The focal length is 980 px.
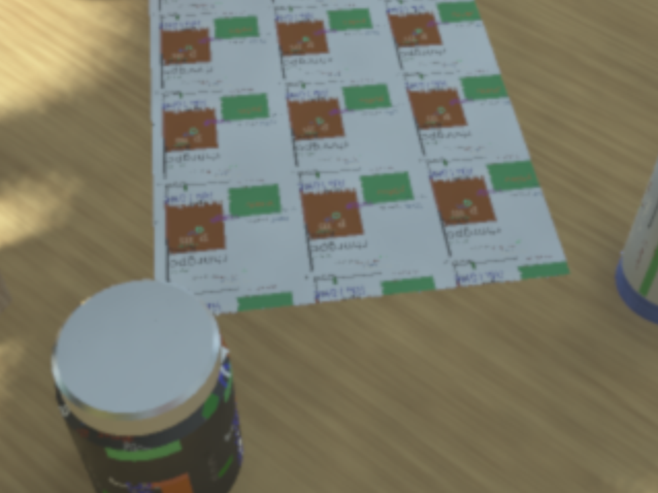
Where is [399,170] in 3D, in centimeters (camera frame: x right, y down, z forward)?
(3.9, -4.3, 54.3)

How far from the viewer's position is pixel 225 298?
1.609 ft

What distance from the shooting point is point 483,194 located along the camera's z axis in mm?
531

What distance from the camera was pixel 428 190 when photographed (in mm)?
533

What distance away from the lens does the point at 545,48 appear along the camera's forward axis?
0.606 m

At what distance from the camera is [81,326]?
1.198 ft

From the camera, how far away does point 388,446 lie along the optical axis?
0.441m

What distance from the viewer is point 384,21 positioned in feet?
2.036

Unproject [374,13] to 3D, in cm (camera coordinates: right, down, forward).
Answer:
(3.0, -15.1, 62.6)

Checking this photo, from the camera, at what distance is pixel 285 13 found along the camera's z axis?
2.050 ft

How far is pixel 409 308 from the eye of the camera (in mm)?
487
